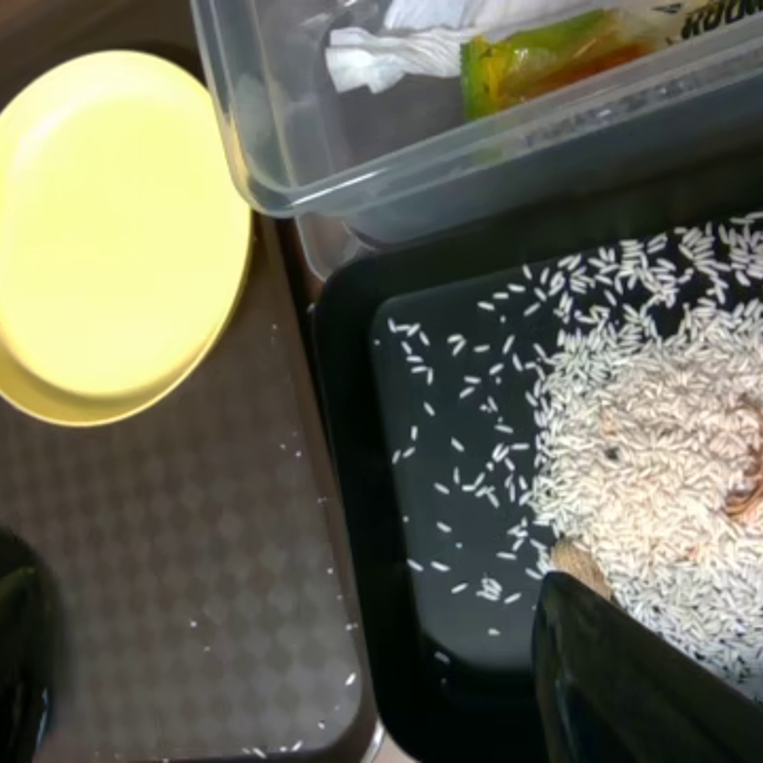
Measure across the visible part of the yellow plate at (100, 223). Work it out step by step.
True size: about 18.0 cm
Opposite edges: (38, 79), (150, 403)
Size in the image = sqrt((150 - 38)^2 + (403 - 79)^2) = 343 px
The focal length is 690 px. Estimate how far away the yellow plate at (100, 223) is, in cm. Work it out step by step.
Depth = focal length * true size / size in the image = 690 * 18.0 / 343 = 36.2 cm
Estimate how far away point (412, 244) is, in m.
0.272
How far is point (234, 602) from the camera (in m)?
0.316
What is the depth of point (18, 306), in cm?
37.6
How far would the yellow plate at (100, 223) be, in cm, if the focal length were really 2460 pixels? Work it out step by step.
Depth = focal length * true size / size in the image = 2460 * 18.0 / 343 = 129.1 cm
